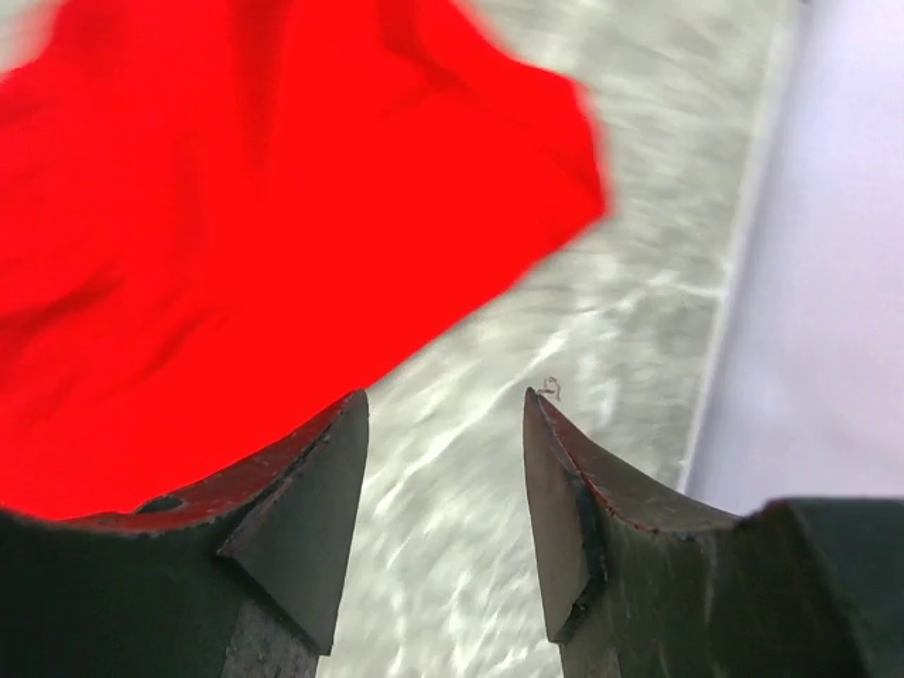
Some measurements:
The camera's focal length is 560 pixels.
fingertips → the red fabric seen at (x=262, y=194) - 19 centimeters.
